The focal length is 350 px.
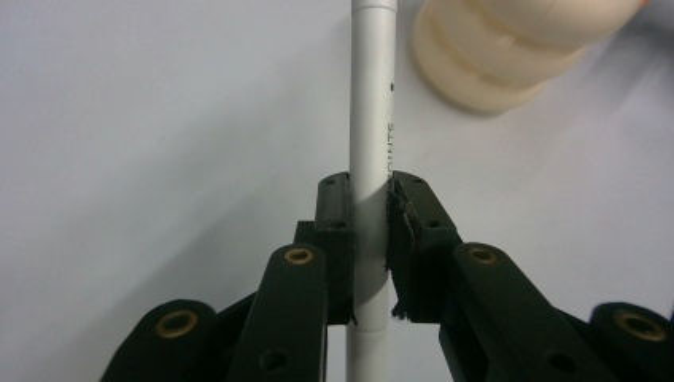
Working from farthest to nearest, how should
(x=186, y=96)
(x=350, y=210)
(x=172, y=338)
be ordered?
(x=186, y=96) → (x=350, y=210) → (x=172, y=338)

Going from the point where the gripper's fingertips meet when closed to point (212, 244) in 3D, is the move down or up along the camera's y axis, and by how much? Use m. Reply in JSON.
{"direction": "down", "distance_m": 0.021}

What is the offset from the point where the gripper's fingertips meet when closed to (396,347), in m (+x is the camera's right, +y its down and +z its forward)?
(0.023, 0.078, 0.075)

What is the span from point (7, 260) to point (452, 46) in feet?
0.861

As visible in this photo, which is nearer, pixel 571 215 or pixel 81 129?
pixel 81 129

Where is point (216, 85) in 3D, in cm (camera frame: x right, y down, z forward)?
(-7.7, -6.8, 22.1)

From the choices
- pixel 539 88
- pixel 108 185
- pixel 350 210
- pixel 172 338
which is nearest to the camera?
pixel 172 338

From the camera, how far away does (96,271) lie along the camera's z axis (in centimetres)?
17.3

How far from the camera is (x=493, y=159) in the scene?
245 mm

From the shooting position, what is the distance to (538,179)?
9.74 inches

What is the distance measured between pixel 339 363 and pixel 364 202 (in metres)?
0.125

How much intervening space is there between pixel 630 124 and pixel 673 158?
43 millimetres

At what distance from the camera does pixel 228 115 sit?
0.707 ft

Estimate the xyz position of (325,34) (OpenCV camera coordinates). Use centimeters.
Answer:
(-0.9, -11.5, 25.3)

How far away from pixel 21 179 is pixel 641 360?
24.9 centimetres

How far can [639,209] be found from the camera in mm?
257

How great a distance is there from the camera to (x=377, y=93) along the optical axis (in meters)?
0.087

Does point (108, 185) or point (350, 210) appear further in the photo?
point (108, 185)

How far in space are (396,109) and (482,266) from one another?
19.3 cm

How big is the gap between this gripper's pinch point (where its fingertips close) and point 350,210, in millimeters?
32

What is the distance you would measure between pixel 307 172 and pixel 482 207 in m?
0.118

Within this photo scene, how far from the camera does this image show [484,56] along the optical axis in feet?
0.649

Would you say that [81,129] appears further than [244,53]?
No

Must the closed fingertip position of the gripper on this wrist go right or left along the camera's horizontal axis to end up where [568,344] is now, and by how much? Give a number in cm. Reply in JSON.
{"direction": "right", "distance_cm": 2.3}

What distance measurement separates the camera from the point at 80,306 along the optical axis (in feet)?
0.545

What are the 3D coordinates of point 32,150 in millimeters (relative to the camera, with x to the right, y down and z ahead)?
(-165, -22, 186)

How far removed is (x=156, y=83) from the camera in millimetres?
213
